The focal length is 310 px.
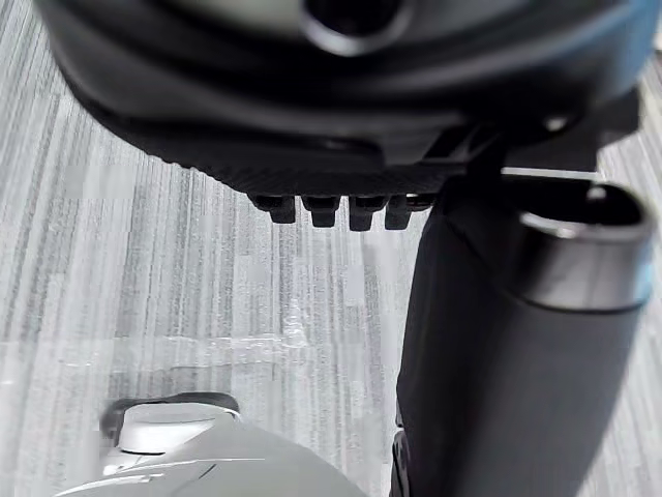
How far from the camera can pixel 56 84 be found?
611mm

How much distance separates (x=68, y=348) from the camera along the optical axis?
500mm

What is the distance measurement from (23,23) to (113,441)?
879 mm

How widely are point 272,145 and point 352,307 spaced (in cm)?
62.4

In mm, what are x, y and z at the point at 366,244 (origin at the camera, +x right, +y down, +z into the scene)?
(51, -45, 715)

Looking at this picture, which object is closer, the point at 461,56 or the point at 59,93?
the point at 461,56

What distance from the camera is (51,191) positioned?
1.812ft

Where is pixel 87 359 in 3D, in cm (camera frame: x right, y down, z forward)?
(-42.3, 15.7, 50.4)

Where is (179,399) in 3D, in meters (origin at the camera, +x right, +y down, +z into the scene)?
(-0.282, 0.229, 0.525)

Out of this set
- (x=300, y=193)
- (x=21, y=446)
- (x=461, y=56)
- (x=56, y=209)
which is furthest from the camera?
(x=56, y=209)

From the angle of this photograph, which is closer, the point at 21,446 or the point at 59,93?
the point at 21,446

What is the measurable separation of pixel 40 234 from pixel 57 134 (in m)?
0.205

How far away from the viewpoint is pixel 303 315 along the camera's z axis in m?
0.625

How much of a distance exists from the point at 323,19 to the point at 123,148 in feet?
2.458

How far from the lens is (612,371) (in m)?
0.044

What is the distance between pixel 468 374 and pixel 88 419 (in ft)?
2.139

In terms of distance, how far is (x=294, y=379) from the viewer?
23.12 inches

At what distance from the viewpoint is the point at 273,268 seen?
0.631m

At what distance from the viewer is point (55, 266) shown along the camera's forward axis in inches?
20.64

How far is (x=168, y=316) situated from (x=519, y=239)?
0.622m

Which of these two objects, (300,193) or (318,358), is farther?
(318,358)

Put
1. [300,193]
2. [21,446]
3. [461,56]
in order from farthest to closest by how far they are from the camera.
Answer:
[21,446], [300,193], [461,56]

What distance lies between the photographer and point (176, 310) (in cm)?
55.9
